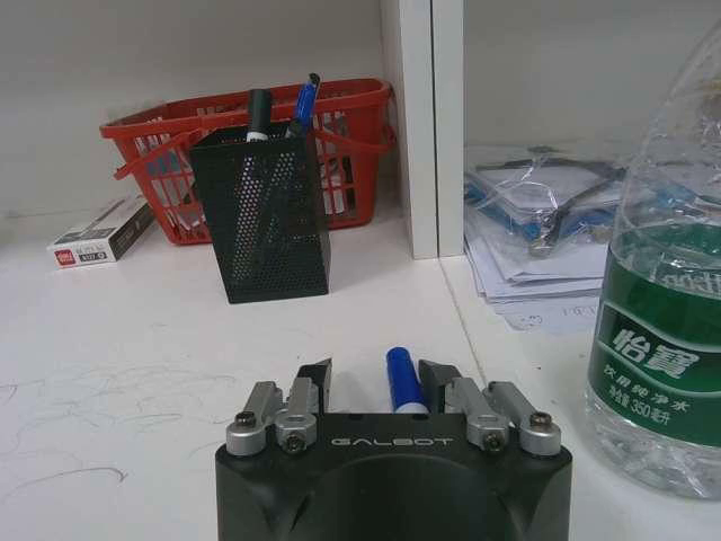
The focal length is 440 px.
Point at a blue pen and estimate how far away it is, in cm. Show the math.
Location: (407, 395)
Endpoints: (390, 386), (417, 378)
Size in pixels = √((417 − 390)² + (386 − 378)²) = 28 px
True size ≈ 1.2 cm
Depth = focal length × true size / size in pixels = 440 × 1.2 / 28 = 18.9 cm
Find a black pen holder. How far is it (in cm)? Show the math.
Location: (259, 186)
Endpoints: (251, 142), (274, 299)
Size in pixels = √((274 − 251)² + (299 − 142)²) = 159 px
True size ≈ 10.8 cm
Depth = focal length × true size / size in pixels = 440 × 10.8 / 159 = 29.9 cm
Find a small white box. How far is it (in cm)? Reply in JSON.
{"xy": [98, 241], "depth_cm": 39.8}
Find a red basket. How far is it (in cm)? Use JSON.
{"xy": [153, 140], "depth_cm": 35.6}
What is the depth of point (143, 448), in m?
0.21
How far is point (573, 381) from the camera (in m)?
0.21
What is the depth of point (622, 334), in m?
0.15
